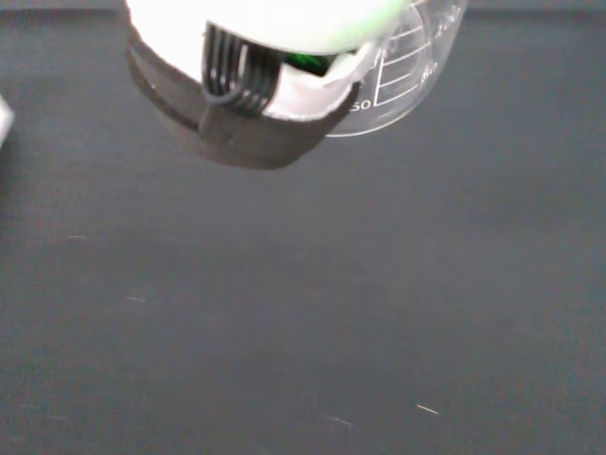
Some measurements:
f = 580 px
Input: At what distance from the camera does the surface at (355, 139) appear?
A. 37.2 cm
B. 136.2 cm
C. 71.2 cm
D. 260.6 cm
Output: A. 37.2 cm
